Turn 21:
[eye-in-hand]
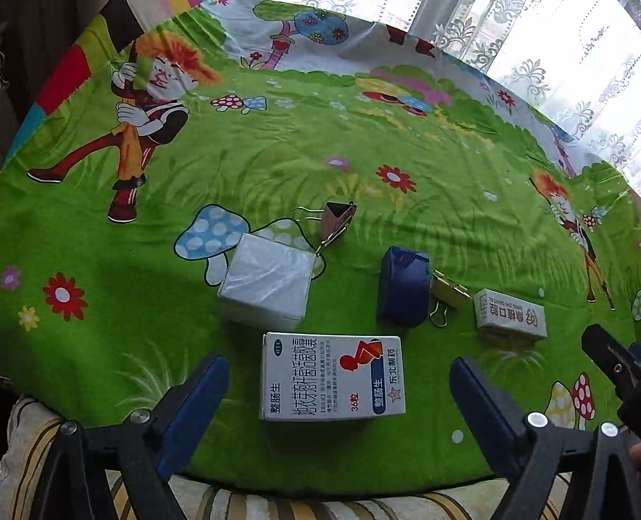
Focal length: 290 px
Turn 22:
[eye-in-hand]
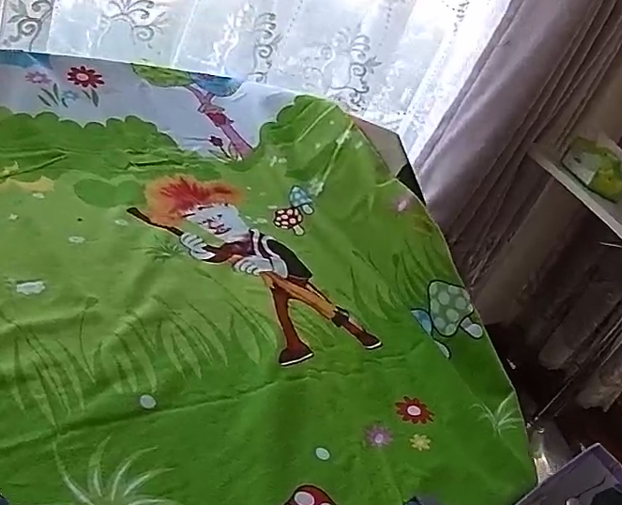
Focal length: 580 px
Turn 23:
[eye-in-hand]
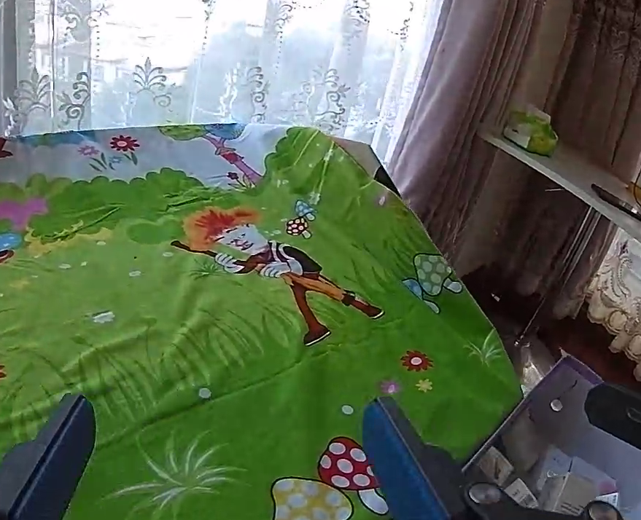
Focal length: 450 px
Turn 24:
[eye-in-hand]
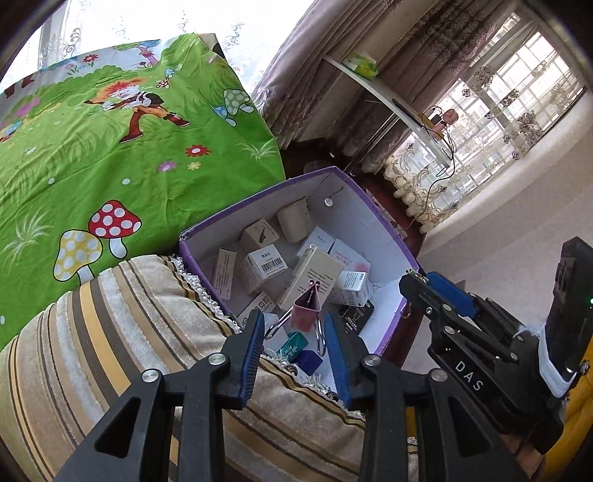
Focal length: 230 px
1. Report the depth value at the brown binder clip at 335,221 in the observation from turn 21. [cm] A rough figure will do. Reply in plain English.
Roughly 19 centimetres.
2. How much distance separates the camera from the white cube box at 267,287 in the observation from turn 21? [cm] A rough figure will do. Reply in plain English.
Looks like 14 centimetres.
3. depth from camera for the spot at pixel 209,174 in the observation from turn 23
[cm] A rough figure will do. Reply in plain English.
Looks like 65 centimetres.
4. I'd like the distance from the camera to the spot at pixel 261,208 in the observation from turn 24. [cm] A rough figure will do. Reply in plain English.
The spot at pixel 261,208 in the observation from turn 24 sits about 32 centimetres away.
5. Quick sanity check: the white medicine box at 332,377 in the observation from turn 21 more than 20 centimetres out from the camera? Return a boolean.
false
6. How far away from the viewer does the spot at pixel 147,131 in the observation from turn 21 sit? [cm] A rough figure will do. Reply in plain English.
The camera is 23 centimetres from the spot at pixel 147,131 in the observation from turn 21.
